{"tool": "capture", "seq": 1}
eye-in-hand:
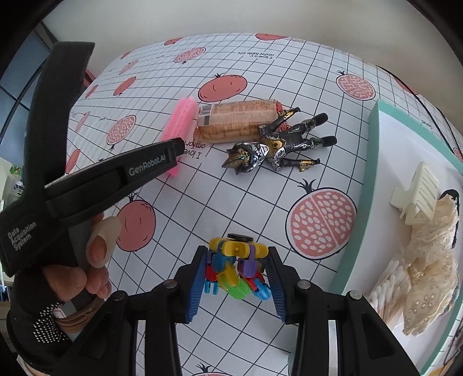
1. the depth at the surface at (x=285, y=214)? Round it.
7 inches
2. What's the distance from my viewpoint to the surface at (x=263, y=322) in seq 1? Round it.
6 inches
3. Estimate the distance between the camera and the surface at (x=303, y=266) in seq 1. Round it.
6 inches
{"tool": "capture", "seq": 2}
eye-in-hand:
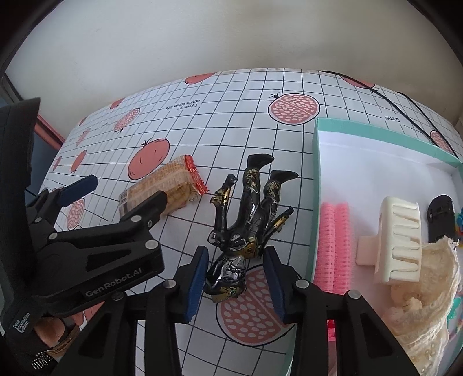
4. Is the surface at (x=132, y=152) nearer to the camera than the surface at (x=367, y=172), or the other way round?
the surface at (x=367, y=172)
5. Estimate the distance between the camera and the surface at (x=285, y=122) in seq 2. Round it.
7 inches
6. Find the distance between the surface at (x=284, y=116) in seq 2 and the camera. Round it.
7 inches
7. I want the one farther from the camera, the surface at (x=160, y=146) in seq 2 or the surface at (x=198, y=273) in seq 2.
the surface at (x=160, y=146) in seq 2
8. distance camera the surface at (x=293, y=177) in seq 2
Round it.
5 inches
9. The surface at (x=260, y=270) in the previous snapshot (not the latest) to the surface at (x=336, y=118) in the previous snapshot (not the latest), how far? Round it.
8 inches
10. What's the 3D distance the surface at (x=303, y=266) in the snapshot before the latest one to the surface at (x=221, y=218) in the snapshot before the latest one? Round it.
4 inches
